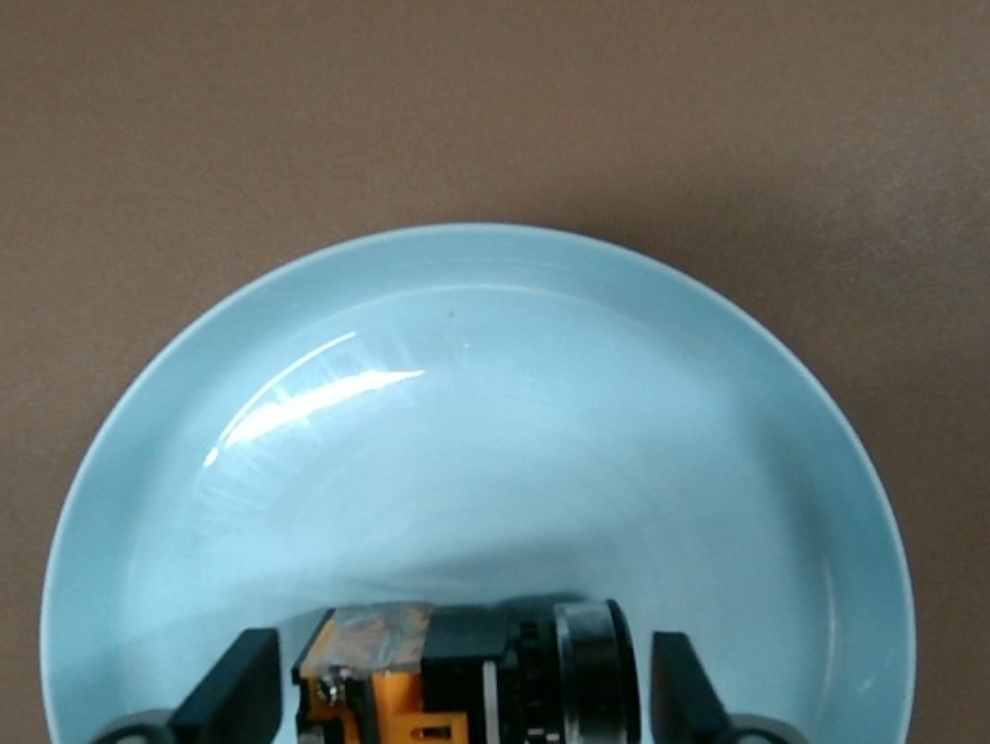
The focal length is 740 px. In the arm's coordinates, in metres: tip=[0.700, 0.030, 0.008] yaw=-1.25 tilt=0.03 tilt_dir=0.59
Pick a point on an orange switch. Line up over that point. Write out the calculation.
Orange switch: pixel (458, 705)
Where the gripper would land: (464, 681)
Error right in the picture ≈ 0.001 m
Error up in the picture ≈ 0.007 m (as if seen from straight overhead; perspective puts the point's pixel below the landing spot)
Picture right, in the arm's axes = (cos(yaw), sin(yaw)) = (cos(-1.25), sin(-1.25)) = (0.315, -0.949)
Picture up, in the arm's axes = (-sin(yaw), cos(yaw)) = (0.949, 0.315)
Move = error right · picture right + error up · picture up = 0.001 · (0.315, -0.949) + 0.007 · (0.949, 0.315) = (0.007, 0.001) m
Goal = tip + move = (0.700, 0.030) + (0.007, 0.001) = (0.707, 0.031) m
Length of the move = √(0.007² + 0.001²) = 0.007 m
Lined up already (within 0.02 m)? 0.007 < 0.02, so yes
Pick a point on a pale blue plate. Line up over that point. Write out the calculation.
Pale blue plate: pixel (465, 414)
Where the gripper would land: (464, 681)
Error right in the picture ≈ 0.002 m
Error up in the picture ≈ 0.059 m
Picture right, in the arm's axes = (cos(yaw), sin(yaw)) = (cos(-1.25), sin(-1.25)) = (0.315, -0.949)
Picture up, in the arm's axes = (-sin(yaw), cos(yaw)) = (0.949, 0.315)
Move = error right · picture right + error up · picture up = 0.002 · (0.315, -0.949) + 0.059 · (0.949, 0.315) = (0.057, 0.017) m
Goal = tip + move = (0.700, 0.030) + (0.057, 0.017) = (0.757, 0.047) m
Length of the move = √(0.057² + 0.017²) = 0.059 m
Lined up already (within 0.02 m)? 0.059 ≥ 0.02, so no
